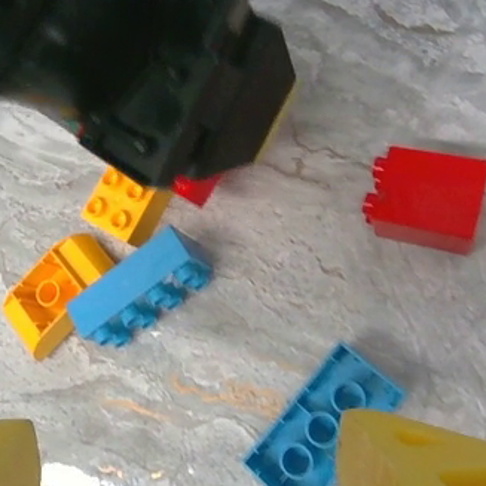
Question: Turn the image upside down: which of the long blue brick seen at (137, 286) or the red brick seen at (430, 199) would now appear higher?
Options: the long blue brick | the red brick
Answer: the long blue brick

Question: If this image loads line by line from the bottom up, which of the long blue brick seen at (137, 286) or the red brick seen at (430, 199) appears on screen first?
Options: the long blue brick | the red brick
Answer: the long blue brick

Question: If you edit the photo so the long blue brick seen at (137, 286) and the red brick seen at (430, 199) trade places, would the long blue brick seen at (137, 286) then be on the left or right of the red brick seen at (430, 199)?
Options: left | right
Answer: right

Question: Turn the picture a full 360 degrees. Is the long blue brick seen at (137, 286) now to the left or right of the red brick seen at (430, 199)?
Options: right | left
Answer: left

